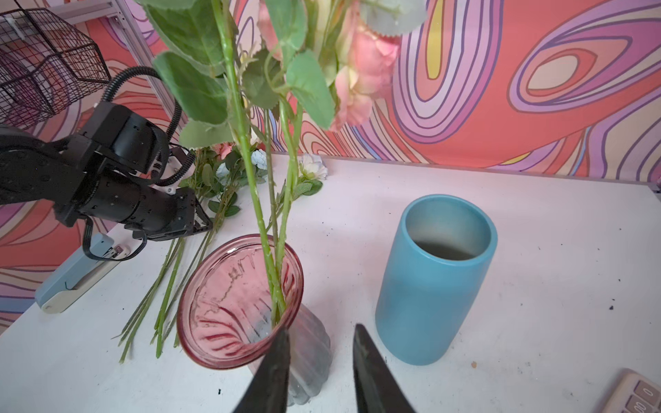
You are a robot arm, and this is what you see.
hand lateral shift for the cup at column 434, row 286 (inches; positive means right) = 3.6
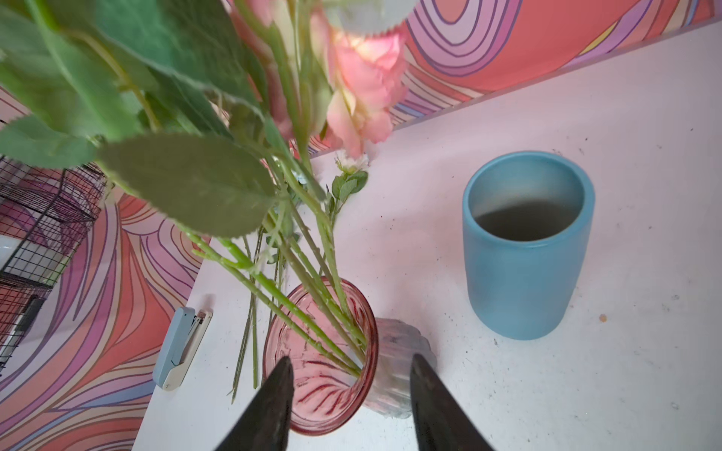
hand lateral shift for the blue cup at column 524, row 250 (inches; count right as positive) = 4.1
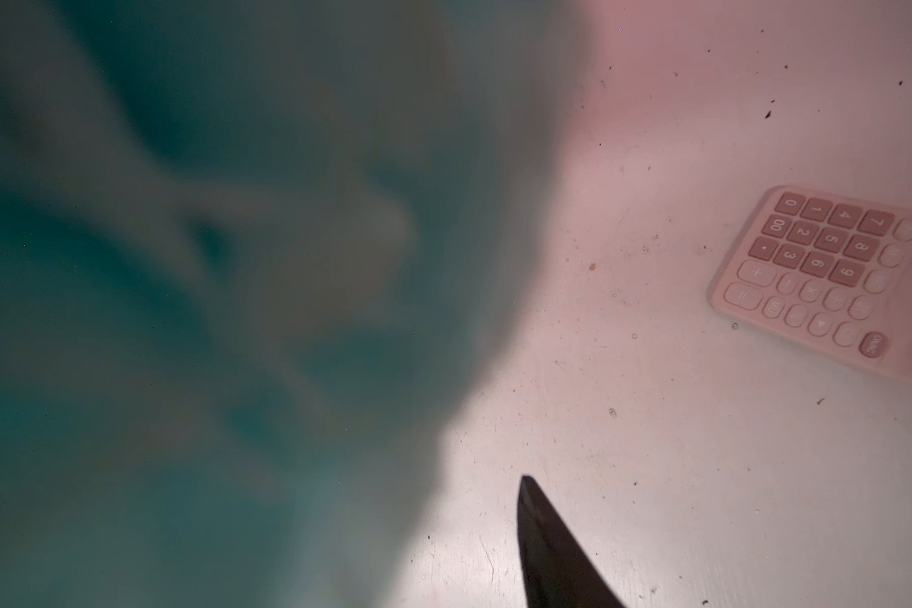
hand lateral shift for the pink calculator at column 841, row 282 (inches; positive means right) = 11.9
